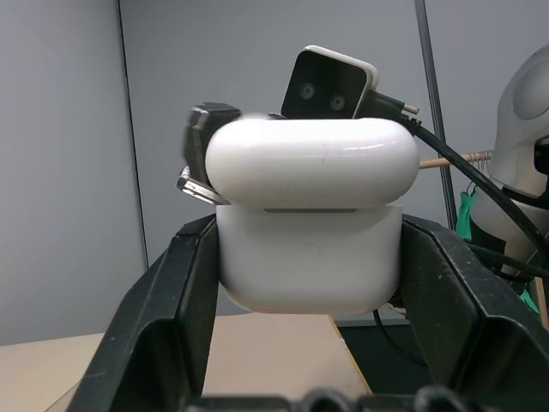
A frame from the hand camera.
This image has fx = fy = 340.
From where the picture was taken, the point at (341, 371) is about 429 mm away.
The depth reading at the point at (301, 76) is 175 mm.
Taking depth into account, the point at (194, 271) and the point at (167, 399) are 26 mm apart.
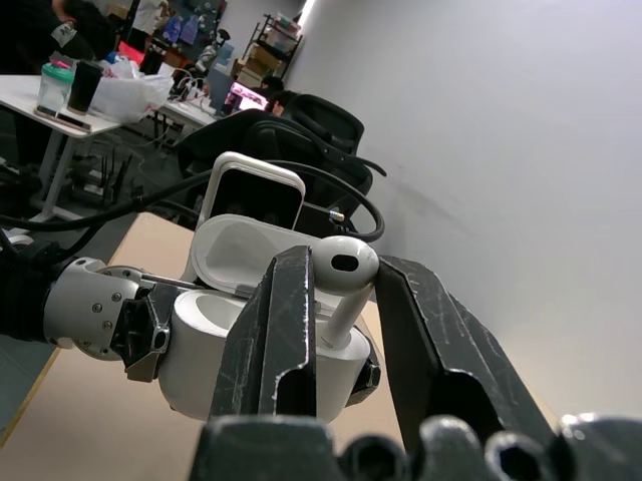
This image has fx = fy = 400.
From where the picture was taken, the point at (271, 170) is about 185 mm away.
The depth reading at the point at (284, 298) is 71 mm.
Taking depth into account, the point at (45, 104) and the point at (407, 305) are 1653 mm apart.
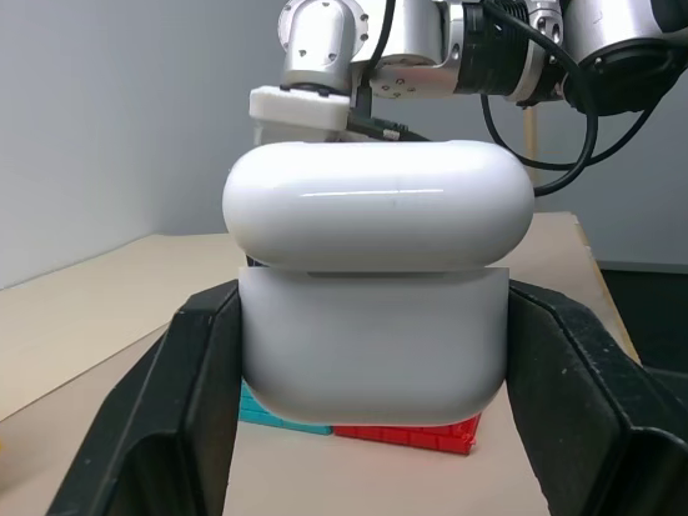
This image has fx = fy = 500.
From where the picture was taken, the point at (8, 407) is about 327 mm away.
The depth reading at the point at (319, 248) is 79 mm.
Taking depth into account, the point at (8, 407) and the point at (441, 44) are 387 mm apart.
